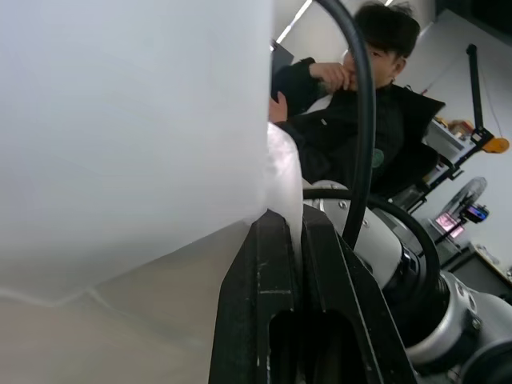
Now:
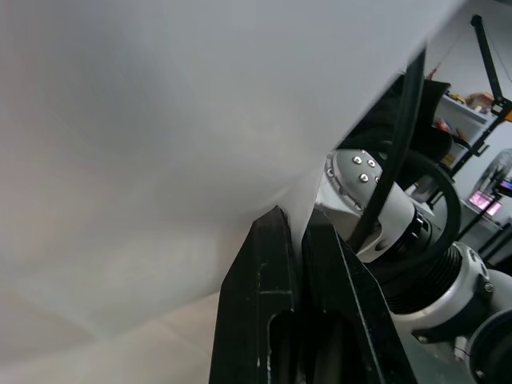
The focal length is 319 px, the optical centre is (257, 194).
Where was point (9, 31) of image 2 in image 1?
out of view
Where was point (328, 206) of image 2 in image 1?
hidden
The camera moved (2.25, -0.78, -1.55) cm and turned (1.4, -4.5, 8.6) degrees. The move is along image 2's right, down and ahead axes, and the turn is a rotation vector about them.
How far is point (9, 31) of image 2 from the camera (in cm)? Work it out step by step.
Same point in image 1: out of view, so can't triangulate
Depth by eye ≈ 10.0 cm
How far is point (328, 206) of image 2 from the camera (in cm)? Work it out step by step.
Same point in image 1: hidden, so can't triangulate
Depth by eye ≈ 15.8 cm
